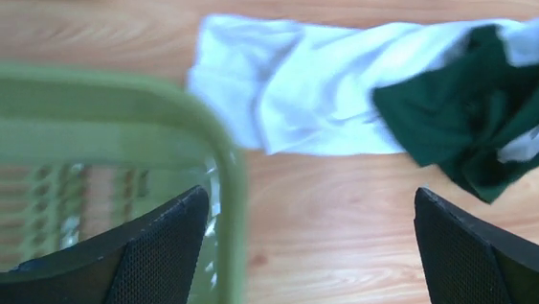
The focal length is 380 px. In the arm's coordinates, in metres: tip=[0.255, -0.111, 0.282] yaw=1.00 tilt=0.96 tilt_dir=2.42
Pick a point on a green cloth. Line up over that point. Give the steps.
Green cloth: at (454, 114)
Spot straight below the gripper: (259, 184)
Error right in the image ≈ 0.202 m
Error up in the image ≈ 0.078 m
Image right, in the arm's axes = (cos(yaw), sin(yaw)) = (cos(1.00), sin(1.00)) = (0.540, 0.841)
Image up, in the arm's axes = (-sin(yaw), cos(yaw)) = (-0.841, 0.540)
Move = error right * image right + error up * image up = 0.202 * (0.540, 0.841) + 0.078 * (-0.841, 0.540) = (0.043, 0.212) m
Target = tip + move = (0.255, -0.111) + (0.043, 0.212) = (0.298, 0.101) m
Distance to move = sqrt(0.043^2 + 0.212^2) = 0.216 m
Already lined up (within 0.02 m)? 0.216 >= 0.02, so no
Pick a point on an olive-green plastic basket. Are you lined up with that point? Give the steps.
Olive-green plastic basket: at (101, 146)
Spot straight below the gripper: (259, 184)
Error right in the image ≈ -0.156 m
Error up in the image ≈ 0.036 m
Image right, in the arm's axes = (cos(yaw), sin(yaw)) = (cos(1.00), sin(1.00)) = (0.540, 0.841)
Image up, in the arm's axes = (-sin(yaw), cos(yaw)) = (-0.841, 0.540)
Move = error right * image right + error up * image up = -0.156 * (0.540, 0.841) + 0.036 * (-0.841, 0.540) = (-0.115, -0.112) m
Target = tip + move = (0.255, -0.111) + (-0.115, -0.112) = (0.140, -0.223) m
Distance to move = sqrt((-0.115)^2 + (-0.112)^2) = 0.161 m
Lined up (within 0.02 m)? 0.161 >= 0.02, so no
